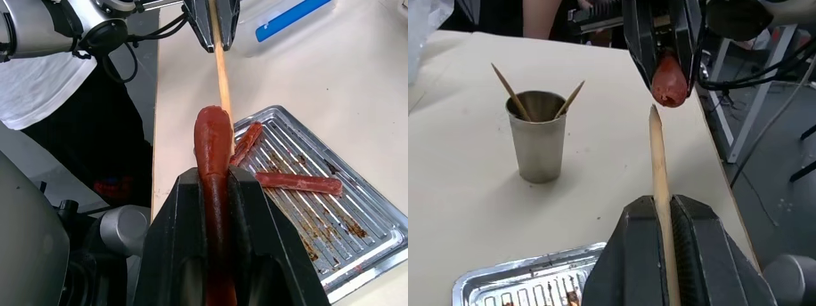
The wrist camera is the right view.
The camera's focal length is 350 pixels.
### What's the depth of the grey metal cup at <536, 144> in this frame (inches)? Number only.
14.0

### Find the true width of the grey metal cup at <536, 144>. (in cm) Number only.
5.1

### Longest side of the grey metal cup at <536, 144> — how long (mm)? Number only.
98

